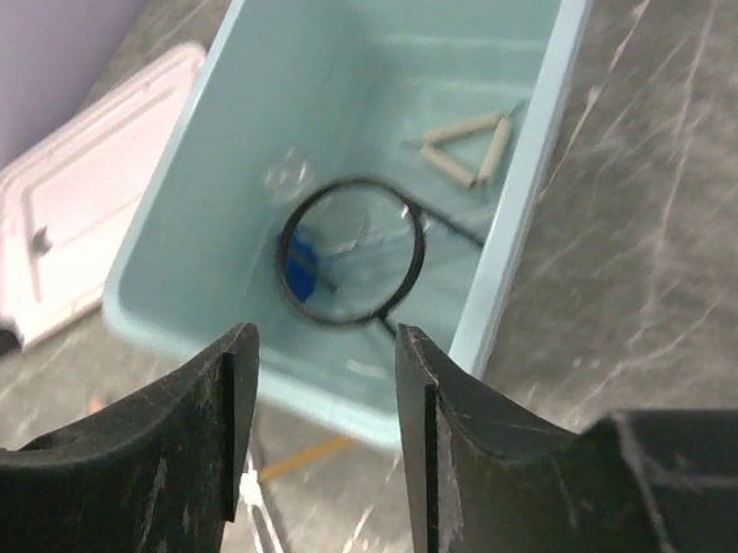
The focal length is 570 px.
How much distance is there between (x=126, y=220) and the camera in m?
0.527

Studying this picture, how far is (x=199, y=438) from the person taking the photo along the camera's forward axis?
9.2 cm

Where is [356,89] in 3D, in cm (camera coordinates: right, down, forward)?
(-1.1, -15.5, 46.7)

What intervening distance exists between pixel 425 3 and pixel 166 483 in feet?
1.250

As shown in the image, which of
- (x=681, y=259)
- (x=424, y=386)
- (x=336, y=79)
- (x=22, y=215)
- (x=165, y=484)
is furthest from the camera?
(x=22, y=215)

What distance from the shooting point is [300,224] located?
396mm

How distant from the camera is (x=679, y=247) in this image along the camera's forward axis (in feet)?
1.164

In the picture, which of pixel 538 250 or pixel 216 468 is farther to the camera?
pixel 538 250

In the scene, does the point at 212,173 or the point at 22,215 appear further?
the point at 22,215

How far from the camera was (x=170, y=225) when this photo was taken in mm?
337

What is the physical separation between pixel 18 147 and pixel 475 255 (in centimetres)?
51.9

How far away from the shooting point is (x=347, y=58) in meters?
0.448

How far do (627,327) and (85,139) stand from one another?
538mm

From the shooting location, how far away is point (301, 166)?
1.181 ft

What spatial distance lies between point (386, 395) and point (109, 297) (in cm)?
18.9

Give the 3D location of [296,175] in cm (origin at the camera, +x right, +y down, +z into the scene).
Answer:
(-4.7, -6.4, 36.0)

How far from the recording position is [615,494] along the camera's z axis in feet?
0.115

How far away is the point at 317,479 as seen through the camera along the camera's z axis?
1.281 ft

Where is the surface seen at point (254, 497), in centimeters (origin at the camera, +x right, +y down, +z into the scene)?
(-8.2, 15.7, 40.2)

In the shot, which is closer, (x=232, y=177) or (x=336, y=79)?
(x=232, y=177)

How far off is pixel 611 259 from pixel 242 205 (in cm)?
24.5

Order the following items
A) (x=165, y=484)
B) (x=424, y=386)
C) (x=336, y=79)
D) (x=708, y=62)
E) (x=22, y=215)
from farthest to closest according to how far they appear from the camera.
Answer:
(x=22, y=215) > (x=336, y=79) > (x=708, y=62) > (x=424, y=386) > (x=165, y=484)

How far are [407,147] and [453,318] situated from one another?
143mm
